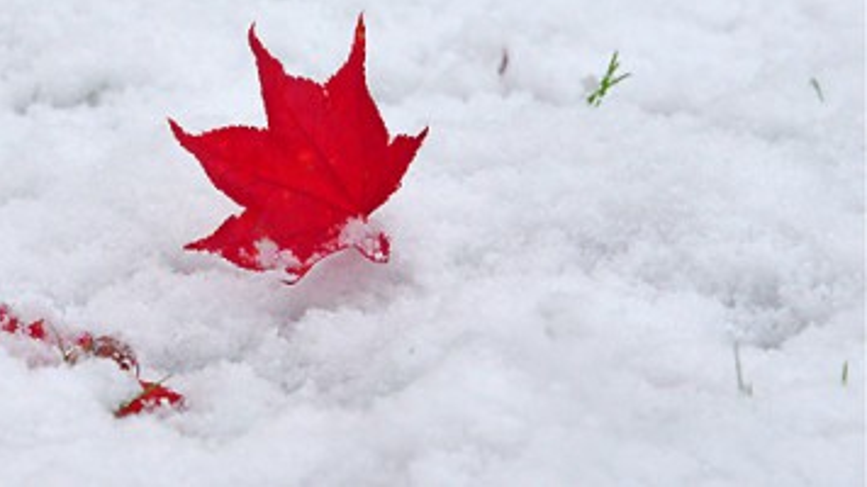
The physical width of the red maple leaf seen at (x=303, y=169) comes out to 7 cm.
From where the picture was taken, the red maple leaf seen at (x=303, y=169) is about 56 cm away.
